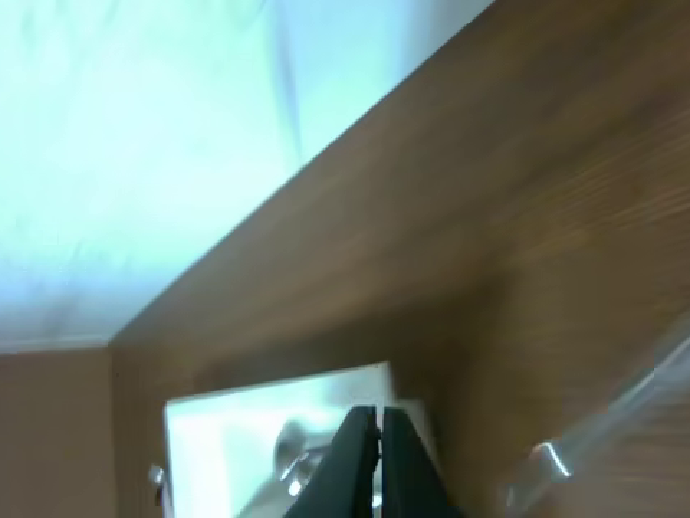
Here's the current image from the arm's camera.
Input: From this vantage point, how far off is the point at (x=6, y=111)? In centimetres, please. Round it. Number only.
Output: 33
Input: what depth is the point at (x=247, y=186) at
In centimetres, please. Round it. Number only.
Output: 48
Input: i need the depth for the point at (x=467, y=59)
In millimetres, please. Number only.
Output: 269
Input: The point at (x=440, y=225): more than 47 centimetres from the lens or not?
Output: no
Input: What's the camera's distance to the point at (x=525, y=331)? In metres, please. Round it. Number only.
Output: 0.24
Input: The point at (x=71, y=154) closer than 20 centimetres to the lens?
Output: no
